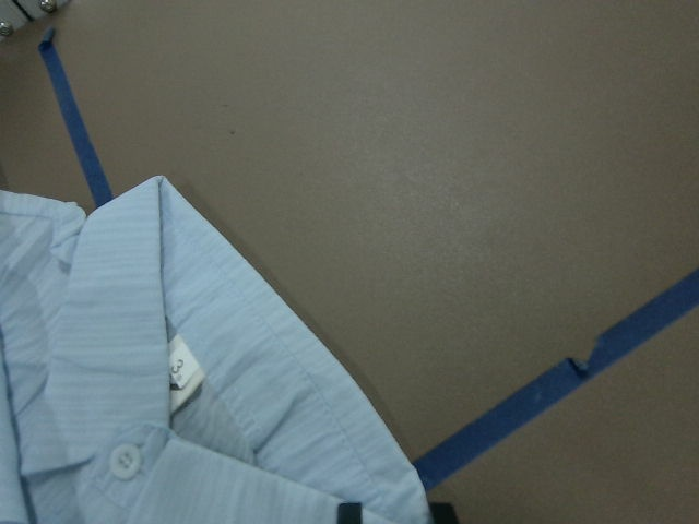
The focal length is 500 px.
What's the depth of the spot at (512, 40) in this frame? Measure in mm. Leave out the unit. 250
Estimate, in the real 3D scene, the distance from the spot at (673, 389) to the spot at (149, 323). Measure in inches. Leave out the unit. 7.7
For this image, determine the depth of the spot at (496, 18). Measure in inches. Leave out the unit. 10.2
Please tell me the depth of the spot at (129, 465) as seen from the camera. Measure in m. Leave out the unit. 0.184
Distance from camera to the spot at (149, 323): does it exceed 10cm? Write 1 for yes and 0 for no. 1
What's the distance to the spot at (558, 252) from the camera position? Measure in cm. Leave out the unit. 19.4
